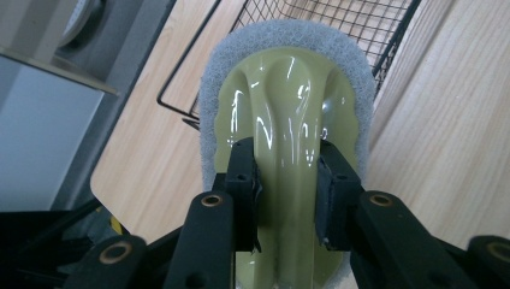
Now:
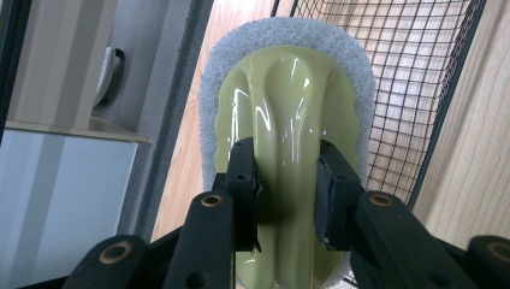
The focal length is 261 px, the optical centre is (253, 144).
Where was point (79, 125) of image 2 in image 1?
[41, 57]
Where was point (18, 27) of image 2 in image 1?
out of view
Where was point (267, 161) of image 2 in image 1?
moved
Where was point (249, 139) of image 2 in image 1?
moved
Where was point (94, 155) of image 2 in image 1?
[52, 94]
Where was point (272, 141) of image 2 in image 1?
moved
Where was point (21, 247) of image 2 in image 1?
out of view
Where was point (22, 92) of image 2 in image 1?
out of view
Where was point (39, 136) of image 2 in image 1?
out of view
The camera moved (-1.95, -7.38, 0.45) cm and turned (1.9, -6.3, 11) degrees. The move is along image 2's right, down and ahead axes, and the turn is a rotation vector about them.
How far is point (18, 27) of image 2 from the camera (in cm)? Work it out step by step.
In image 1: out of view, so can't triangulate
Estimated depth: about 79.4 cm
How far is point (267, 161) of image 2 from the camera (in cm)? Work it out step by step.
In image 1: it moved, so can't triangulate
Estimated depth: about 8.6 cm
